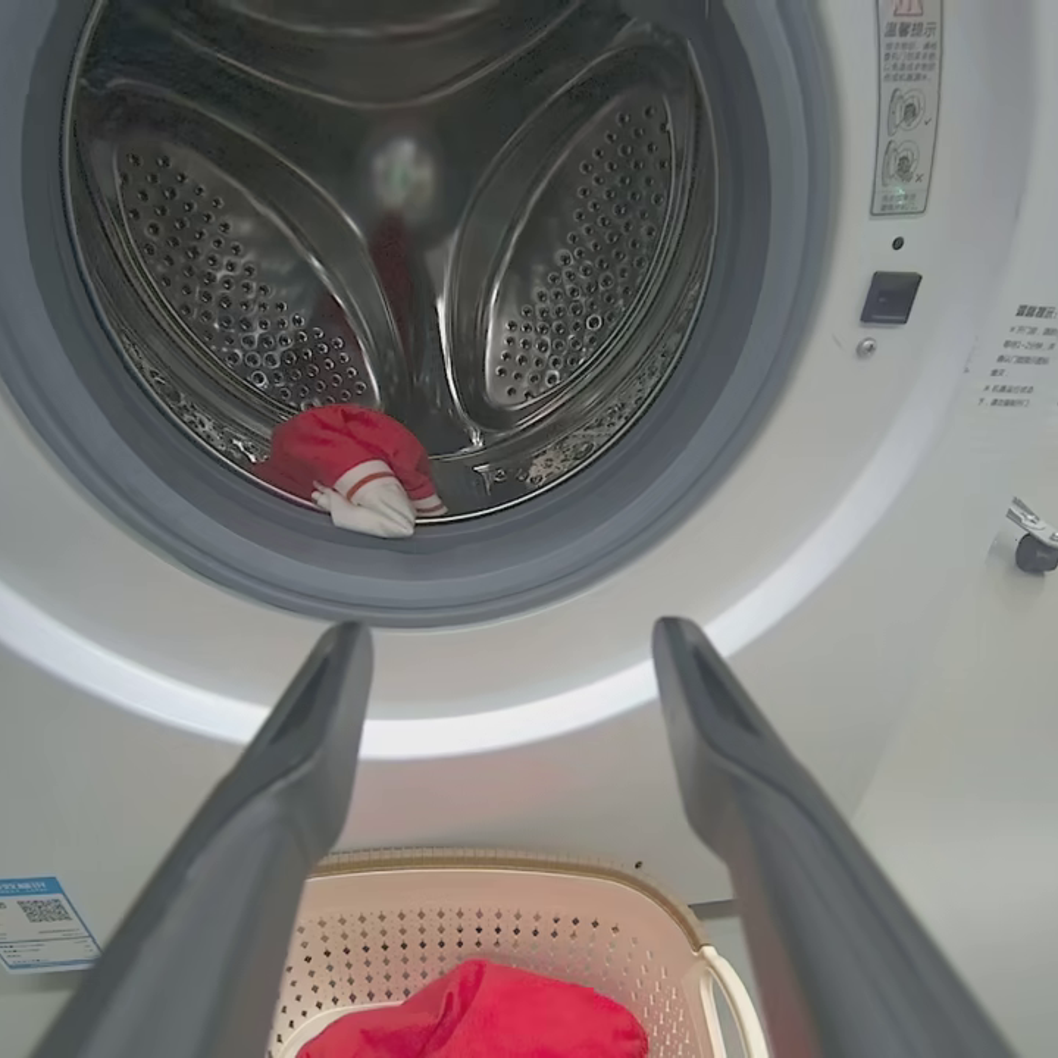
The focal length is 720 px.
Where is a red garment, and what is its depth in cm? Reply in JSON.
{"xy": [340, 438], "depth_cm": 37.1}
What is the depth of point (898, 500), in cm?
34.5
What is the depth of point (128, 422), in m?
0.306
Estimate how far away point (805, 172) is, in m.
0.270
